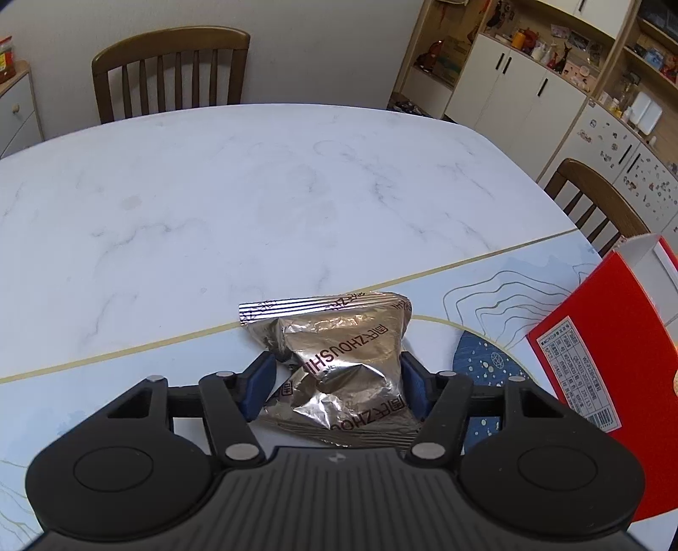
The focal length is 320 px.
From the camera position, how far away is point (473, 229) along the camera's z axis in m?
0.295

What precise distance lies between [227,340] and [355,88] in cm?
114.6

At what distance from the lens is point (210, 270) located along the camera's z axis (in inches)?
7.74

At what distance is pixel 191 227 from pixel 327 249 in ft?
0.337

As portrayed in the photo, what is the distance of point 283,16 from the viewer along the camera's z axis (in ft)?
2.280

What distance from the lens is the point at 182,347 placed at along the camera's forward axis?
0.161 m

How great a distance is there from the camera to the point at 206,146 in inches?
10.95

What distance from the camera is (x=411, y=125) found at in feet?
1.381

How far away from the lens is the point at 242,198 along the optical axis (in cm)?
24.3

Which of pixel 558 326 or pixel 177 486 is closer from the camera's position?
pixel 177 486

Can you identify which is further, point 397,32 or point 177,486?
point 397,32

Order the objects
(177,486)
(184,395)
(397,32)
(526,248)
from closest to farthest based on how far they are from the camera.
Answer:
1. (177,486)
2. (184,395)
3. (526,248)
4. (397,32)

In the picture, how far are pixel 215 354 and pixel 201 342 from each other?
11 millimetres

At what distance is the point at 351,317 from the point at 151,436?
10.0cm

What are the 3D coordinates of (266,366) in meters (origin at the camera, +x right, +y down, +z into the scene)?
(-0.028, 0.034, 0.123)

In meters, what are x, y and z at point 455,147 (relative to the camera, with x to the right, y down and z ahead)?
(0.176, -0.199, 0.415)

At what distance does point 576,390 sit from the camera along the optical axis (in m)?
0.180

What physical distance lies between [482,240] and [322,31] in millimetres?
931

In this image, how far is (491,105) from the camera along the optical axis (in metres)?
1.813

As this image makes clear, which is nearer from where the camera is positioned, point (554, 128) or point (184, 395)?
point (184, 395)

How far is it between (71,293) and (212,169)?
163 mm

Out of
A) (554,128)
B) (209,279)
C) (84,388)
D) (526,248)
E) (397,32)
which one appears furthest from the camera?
(554,128)

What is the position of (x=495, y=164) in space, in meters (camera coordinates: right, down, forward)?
(0.248, -0.183, 0.425)
